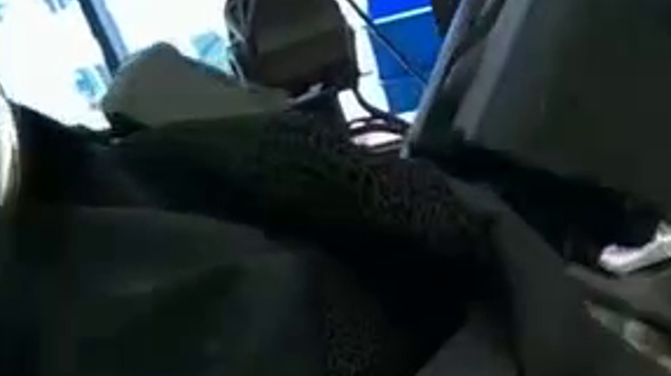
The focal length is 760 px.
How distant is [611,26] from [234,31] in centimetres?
41.3

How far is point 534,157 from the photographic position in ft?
0.447

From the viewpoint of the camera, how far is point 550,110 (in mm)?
136

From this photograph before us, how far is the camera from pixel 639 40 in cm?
13.6

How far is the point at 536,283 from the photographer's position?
0.092 meters

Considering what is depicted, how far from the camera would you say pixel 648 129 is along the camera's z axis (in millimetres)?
136

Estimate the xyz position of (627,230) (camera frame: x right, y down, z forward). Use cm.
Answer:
(5.7, 0.8, 14.2)

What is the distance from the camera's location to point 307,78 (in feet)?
1.727

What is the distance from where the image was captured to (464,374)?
0.077 meters

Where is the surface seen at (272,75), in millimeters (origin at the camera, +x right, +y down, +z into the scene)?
(-40, -74, 517)

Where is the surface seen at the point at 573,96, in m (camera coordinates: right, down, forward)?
(0.044, -0.017, 0.136)

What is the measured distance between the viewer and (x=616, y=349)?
3.19 inches

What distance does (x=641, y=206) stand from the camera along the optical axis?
0.448 ft
